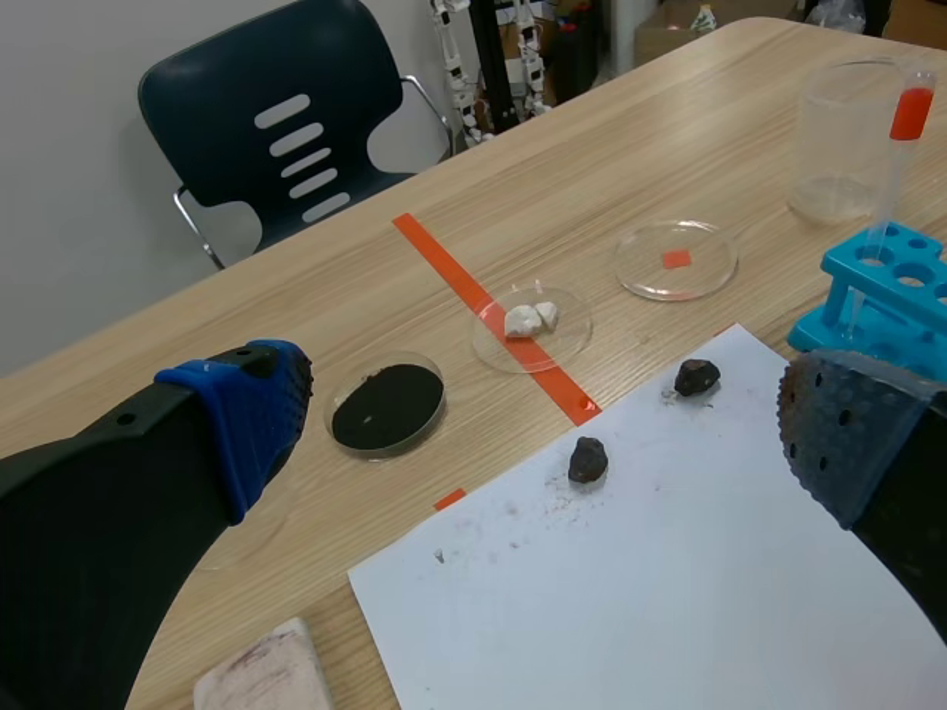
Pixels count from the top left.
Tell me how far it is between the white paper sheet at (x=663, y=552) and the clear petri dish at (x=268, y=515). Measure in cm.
Roughly 24.0 centimetres in a straight line.

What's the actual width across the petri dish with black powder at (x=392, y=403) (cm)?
8.6 centimetres

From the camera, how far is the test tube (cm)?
26.3 centimetres from the camera.

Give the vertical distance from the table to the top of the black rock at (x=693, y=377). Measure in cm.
Its top is 2.0 centimetres up.

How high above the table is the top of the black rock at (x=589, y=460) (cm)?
It reaches 1.7 centimetres.

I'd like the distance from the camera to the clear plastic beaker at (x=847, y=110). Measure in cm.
Estimated at 39.7 centimetres.

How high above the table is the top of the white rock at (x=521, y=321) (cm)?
Its top is 1.5 centimetres up.

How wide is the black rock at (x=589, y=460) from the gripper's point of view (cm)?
My estimate is 2.1 centimetres.

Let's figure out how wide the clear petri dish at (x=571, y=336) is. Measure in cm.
I'd put it at 9.0 centimetres.

